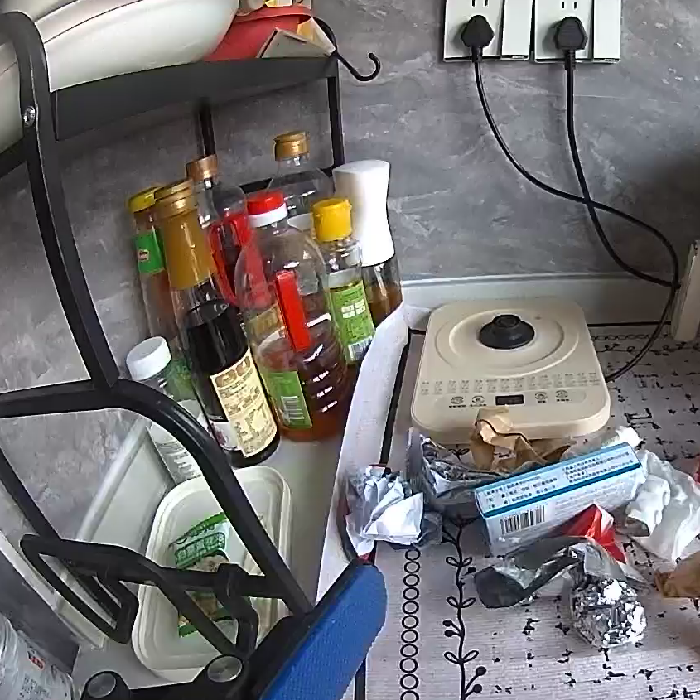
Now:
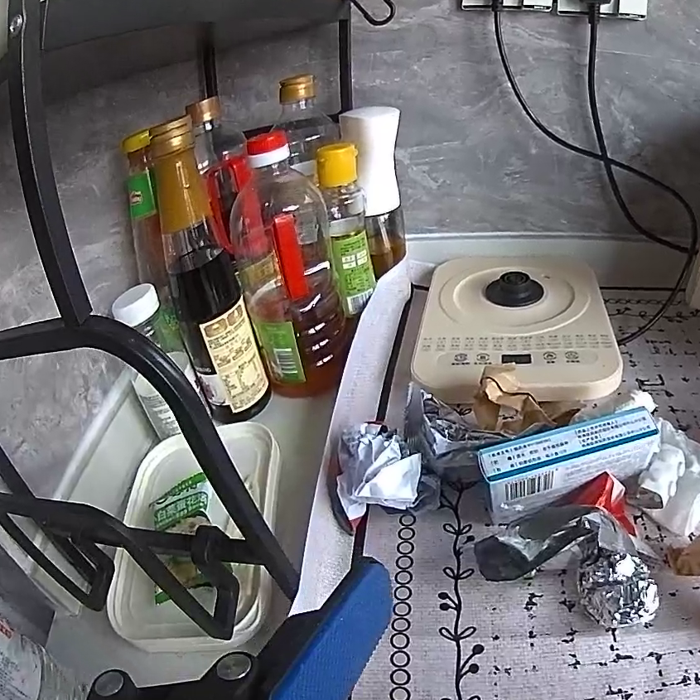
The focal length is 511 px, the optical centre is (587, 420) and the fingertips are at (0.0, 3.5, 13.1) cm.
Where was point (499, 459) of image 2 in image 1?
[493, 496]
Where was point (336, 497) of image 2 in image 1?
[346, 535]
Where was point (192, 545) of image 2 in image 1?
[214, 581]
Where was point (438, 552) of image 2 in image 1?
[442, 584]
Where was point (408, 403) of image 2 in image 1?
[409, 446]
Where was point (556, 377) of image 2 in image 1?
[547, 416]
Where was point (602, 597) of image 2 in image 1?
[592, 620]
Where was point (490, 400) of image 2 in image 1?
[485, 441]
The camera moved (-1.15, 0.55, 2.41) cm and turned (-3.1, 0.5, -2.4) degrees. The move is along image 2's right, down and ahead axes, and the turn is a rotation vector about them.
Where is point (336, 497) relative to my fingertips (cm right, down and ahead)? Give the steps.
Match in image 1: (346, 535)
Lens distortion: too large to triangulate
Depth by eye: about 29.8 cm
Right of the camera: about -16.1 cm
Down from the camera: about 5.0 cm
Offset = (right, down, depth) - fingertips = (-16.1, 5.0, 29.8) - (0.0, 3.5, 13.1) = (-16.1, 1.5, 16.7) cm
Between the fingers? no
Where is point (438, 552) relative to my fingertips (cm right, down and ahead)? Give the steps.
Match in image 1: (442, 584)
Lens distortion: too large to triangulate
Depth by eye: about 30.0 cm
Right of the camera: about -9.2 cm
Down from the camera: about 8.2 cm
Offset = (right, down, depth) - fingertips = (-9.2, 8.2, 30.0) - (0.0, 3.5, 13.1) = (-9.2, 4.7, 16.9) cm
Between the fingers? no
